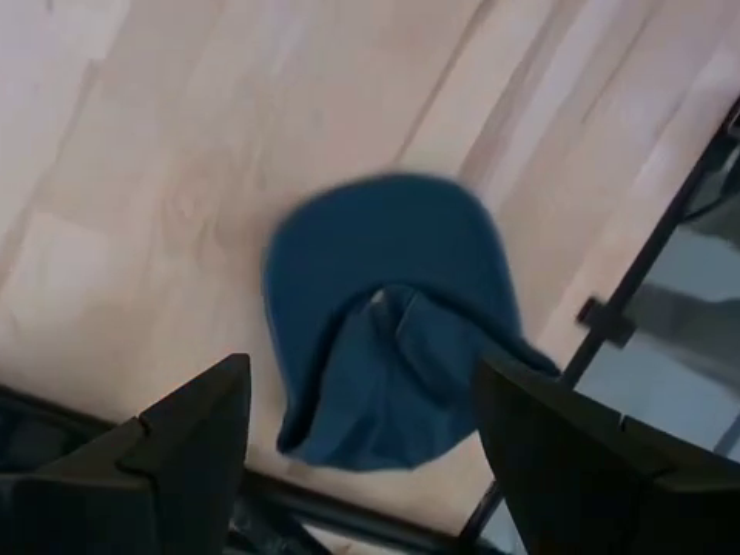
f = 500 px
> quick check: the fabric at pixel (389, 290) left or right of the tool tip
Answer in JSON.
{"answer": "right"}
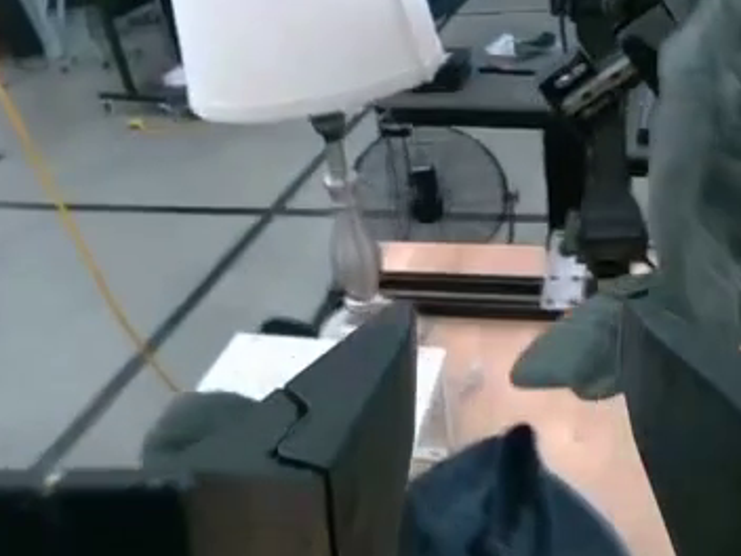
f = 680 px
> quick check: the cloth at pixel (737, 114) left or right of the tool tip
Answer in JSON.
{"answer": "right"}
